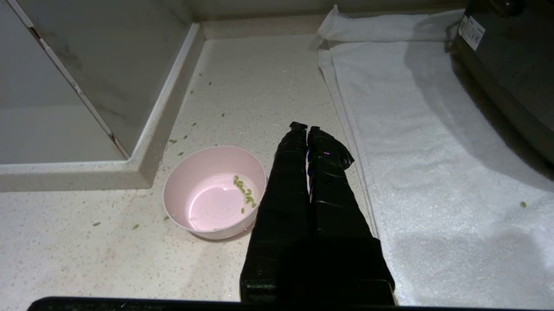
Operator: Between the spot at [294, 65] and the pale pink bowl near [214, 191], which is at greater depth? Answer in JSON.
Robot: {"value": "spot at [294, 65]"}
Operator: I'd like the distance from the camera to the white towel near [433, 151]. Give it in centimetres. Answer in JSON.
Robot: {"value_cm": 38.6}
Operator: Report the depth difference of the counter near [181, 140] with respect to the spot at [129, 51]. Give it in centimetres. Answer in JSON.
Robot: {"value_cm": 6.1}
